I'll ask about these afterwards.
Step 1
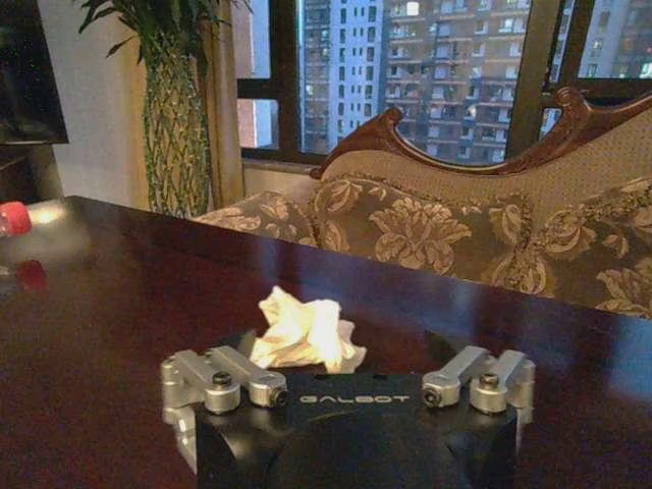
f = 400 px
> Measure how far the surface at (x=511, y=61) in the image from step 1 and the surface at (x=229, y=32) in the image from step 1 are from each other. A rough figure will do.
About 1.5 metres.
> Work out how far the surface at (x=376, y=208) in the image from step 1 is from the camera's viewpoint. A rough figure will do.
About 1.3 metres.
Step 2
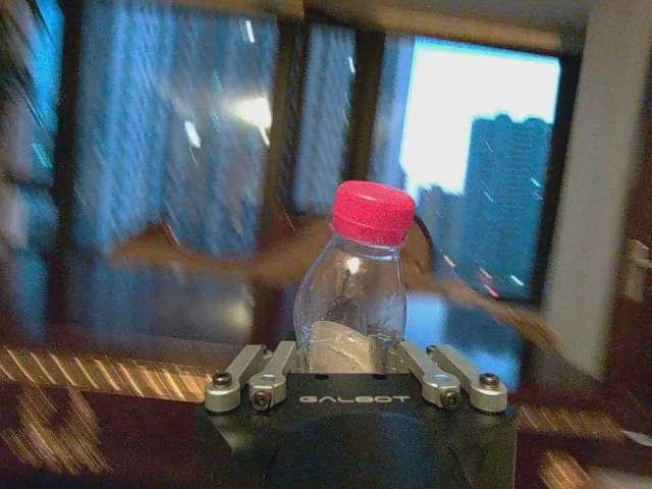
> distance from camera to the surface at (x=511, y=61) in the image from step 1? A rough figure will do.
About 1.9 metres.
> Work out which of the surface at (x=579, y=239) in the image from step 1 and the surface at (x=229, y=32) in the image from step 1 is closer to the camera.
The surface at (x=579, y=239) in the image from step 1.
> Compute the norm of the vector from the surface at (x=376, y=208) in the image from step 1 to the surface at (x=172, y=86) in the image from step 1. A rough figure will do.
About 1.0 metres.
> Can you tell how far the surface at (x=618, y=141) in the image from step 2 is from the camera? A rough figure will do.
About 1.7 metres.
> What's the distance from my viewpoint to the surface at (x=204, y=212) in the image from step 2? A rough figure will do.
About 2.7 metres.
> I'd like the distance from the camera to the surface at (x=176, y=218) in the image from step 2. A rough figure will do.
About 2.7 metres.
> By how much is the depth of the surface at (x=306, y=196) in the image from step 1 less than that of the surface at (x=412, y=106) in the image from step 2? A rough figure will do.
1.2 metres.
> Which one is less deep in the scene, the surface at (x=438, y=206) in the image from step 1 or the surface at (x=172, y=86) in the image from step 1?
The surface at (x=438, y=206) in the image from step 1.
